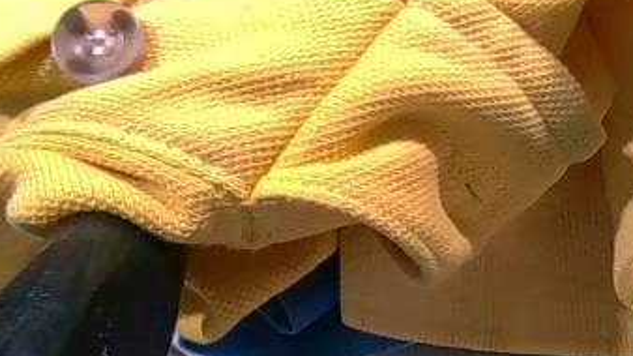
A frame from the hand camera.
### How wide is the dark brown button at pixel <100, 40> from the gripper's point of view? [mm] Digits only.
11

